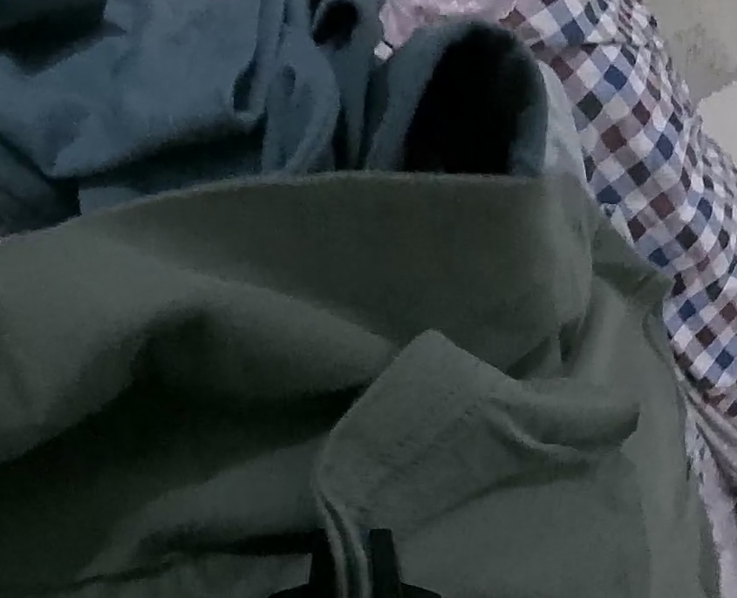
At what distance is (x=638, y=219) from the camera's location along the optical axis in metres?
0.564

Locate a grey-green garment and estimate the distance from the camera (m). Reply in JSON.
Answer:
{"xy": [112, 361], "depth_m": 0.070}

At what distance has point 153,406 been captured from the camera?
0.285 ft

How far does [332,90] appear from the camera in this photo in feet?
0.367

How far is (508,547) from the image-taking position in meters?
0.128

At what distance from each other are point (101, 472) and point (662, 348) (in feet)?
1.068

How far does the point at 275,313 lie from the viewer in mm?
93

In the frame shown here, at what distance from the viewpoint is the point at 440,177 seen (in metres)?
0.114

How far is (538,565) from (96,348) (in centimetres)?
12.7

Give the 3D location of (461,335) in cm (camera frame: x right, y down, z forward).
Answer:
(2.4, 0.9, 13.8)

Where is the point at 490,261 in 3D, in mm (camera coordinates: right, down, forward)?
(30, -10, 132)

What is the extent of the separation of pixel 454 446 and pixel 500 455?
0.63 inches

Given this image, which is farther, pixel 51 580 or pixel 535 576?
pixel 535 576

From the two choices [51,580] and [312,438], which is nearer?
[51,580]

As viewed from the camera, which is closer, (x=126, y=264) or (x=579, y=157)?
(x=126, y=264)

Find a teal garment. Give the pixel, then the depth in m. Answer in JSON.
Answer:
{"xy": [69, 66], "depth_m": 0.138}

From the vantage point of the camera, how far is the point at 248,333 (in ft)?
0.291

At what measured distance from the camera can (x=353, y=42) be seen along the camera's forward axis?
0.116 meters

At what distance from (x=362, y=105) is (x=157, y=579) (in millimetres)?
110
